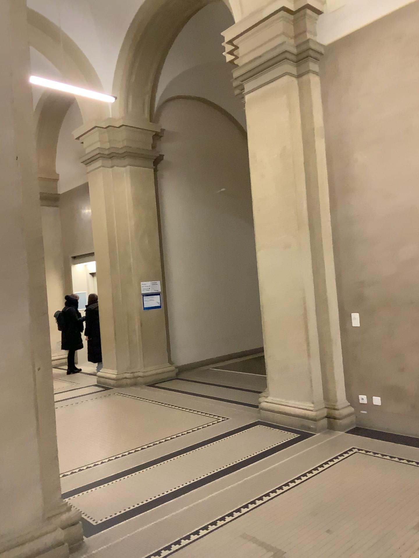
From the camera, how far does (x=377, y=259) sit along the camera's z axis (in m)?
4.81

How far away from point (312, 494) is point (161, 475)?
4.34ft

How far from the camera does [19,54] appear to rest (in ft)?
10.2

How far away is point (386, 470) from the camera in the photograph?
12.5ft

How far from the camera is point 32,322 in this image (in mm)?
2982

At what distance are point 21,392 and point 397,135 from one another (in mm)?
4100

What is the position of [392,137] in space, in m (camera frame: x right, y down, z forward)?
(1.85, -1.37, 4.67)

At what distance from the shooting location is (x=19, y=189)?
9.63ft

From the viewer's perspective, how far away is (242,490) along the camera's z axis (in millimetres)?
3641

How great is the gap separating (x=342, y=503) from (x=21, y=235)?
2.89m

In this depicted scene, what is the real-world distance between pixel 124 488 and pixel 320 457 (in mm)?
1740

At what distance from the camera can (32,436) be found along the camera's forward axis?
2910 mm

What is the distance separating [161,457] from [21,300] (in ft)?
7.72

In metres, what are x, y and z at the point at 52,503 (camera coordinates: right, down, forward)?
(-1.01, 1.49, 3.00)

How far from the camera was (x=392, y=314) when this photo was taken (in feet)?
15.4

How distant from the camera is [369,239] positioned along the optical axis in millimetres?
4871

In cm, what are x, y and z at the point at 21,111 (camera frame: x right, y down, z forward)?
(-124, -107, 307)
